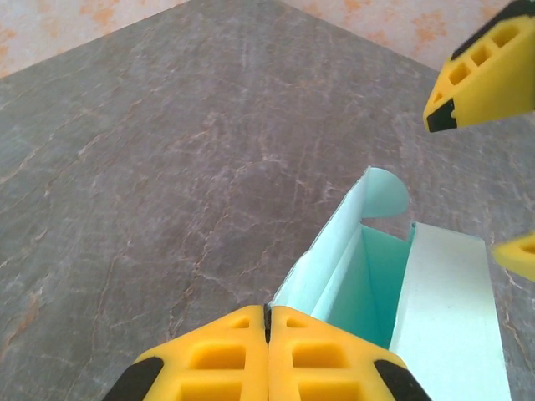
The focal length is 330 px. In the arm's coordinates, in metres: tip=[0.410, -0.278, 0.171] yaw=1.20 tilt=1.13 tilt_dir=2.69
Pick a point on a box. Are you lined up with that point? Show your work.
Box: at (393, 266)
Going straight down, the gripper lands: below the image
Gap right in the image ~ 0.095 m
Gap up in the image ~ 0.067 m
Image right, in the arm's axes = (cos(yaw), sin(yaw)) = (cos(1.20), sin(1.20)) = (0.362, 0.932)
Image up, in the arm's axes = (-sin(yaw), cos(yaw)) = (-0.932, 0.362)
Move = gap right * image right + gap up * image up = 0.095 * (0.362, 0.932) + 0.067 * (-0.932, 0.362) = (-0.028, 0.113) m
Target = tip + move = (0.410, -0.278) + (-0.028, 0.113) = (0.382, -0.165) m
Length of the move = sqrt((-0.028)**2 + 0.113**2) = 0.116 m
Lined up (within 0.02 m)? 0.116 >= 0.02, so no
